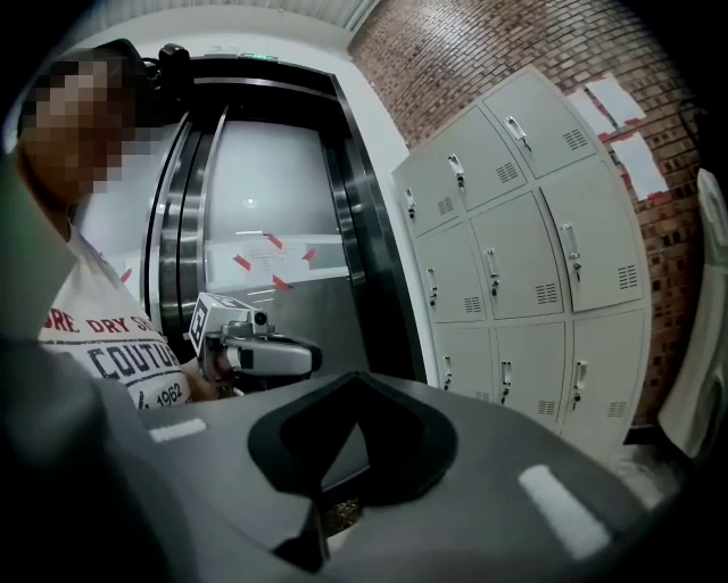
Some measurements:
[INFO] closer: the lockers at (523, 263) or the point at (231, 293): The lockers at (523, 263)
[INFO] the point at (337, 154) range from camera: 1014 millimetres
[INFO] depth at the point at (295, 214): 827 millimetres
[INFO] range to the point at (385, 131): 1143 millimetres
